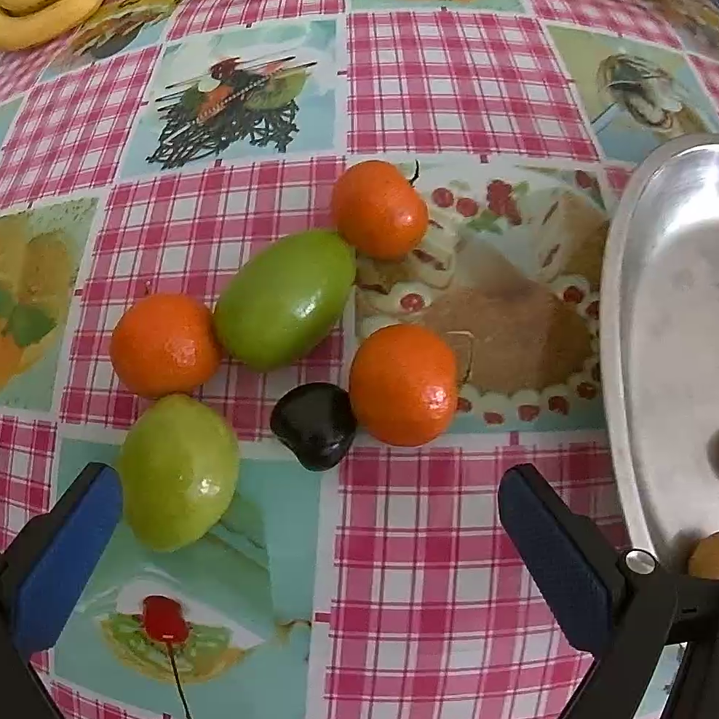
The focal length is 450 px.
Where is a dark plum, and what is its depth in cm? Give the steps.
Position in the image: (314, 425)
Opposite edges: (288, 391), (346, 453)
Size in the image = √((346 - 288)² + (453 - 391)²) = 85 px
Actual size ≈ 2.6 cm
Distance = focal length · actual size / size in the image = 450 · 2.6 / 85 = 13.8 cm
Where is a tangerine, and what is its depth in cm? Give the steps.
Position in the image: (402, 383)
Opposite edges: (403, 324), (403, 446)
Size in the image = 446 - 324 = 122 px
Actual size ≈ 3.5 cm
Distance = focal length · actual size / size in the image = 450 · 3.5 / 122 = 12.9 cm
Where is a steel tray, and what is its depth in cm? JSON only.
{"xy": [665, 247], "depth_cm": 14.3}
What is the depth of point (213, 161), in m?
0.198
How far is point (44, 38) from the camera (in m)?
0.289
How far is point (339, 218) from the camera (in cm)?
14.8
